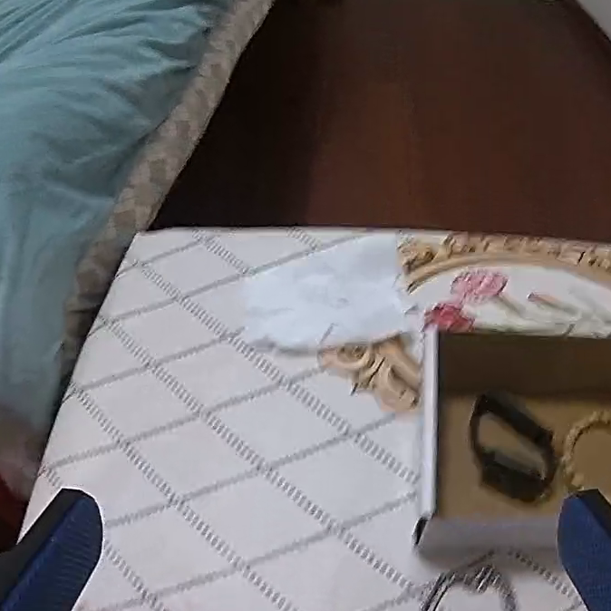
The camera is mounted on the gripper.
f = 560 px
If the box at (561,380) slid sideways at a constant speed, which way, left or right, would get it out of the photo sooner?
Right
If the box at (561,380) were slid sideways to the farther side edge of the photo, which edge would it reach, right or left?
Left
